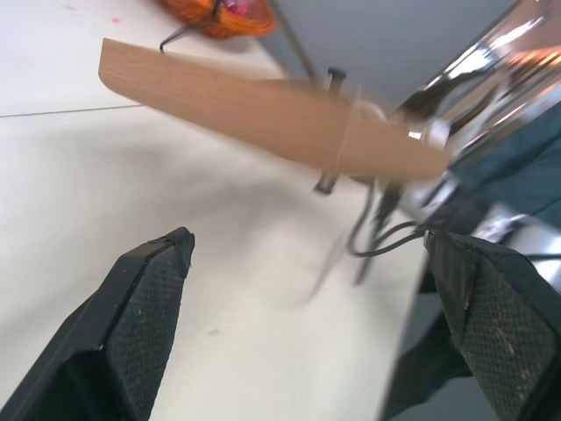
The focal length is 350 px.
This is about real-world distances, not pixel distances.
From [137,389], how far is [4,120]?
0.271m

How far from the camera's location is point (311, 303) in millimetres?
316

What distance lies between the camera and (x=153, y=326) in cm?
7.4

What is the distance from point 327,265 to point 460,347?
278mm

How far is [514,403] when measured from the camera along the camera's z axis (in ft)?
0.213

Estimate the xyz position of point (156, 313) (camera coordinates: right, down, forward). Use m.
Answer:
(-0.027, 0.022, 0.076)

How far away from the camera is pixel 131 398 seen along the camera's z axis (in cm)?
6.3

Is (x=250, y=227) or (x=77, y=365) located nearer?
(x=77, y=365)

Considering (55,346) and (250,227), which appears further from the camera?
(250,227)

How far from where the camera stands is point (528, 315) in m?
0.063

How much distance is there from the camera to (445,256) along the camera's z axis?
0.094 metres

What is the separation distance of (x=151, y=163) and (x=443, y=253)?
0.269 meters

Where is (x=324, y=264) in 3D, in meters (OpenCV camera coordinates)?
(0.046, 0.055, 0.361)

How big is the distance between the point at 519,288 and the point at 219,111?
126 mm

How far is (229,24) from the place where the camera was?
0.541 m

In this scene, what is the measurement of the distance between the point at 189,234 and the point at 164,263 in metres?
0.024

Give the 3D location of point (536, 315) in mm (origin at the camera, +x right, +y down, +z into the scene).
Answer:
(46, 19, 61)

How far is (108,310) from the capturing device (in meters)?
0.062

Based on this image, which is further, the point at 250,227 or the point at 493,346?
the point at 250,227
